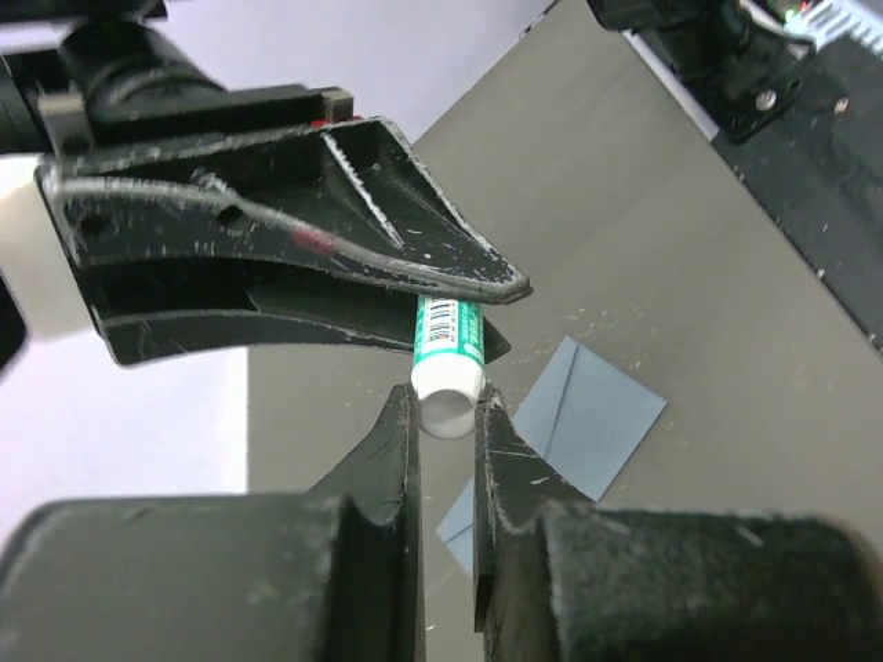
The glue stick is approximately 1.8 centimetres in width.
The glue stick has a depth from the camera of 13.8 centimetres.
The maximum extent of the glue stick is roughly 3.7 centimetres.
